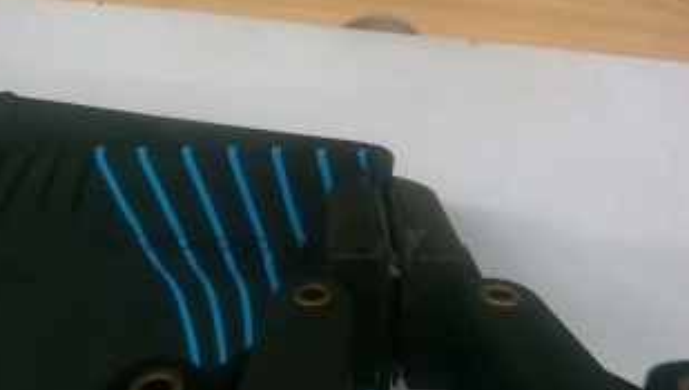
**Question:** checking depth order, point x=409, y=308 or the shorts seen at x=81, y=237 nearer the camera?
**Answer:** point x=409, y=308

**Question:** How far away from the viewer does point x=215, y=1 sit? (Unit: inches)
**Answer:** approximately 11.5 inches

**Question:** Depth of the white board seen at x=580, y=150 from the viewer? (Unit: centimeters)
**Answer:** approximately 19.4 centimeters

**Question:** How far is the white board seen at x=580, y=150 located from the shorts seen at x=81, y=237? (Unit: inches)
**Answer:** approximately 7.7 inches

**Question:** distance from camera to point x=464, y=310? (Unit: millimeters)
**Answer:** approximately 72 millimeters

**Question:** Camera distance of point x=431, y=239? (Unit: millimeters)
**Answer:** approximately 84 millimeters

